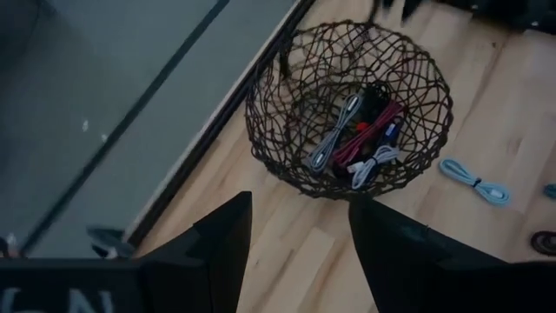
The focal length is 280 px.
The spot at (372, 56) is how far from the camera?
around 54.6 centimeters
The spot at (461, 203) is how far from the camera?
around 45.7 centimeters
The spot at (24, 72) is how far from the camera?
around 196.6 centimeters
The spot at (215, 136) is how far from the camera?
around 56.1 centimeters
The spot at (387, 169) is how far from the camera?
around 48.1 centimeters
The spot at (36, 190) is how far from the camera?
around 163.2 centimeters
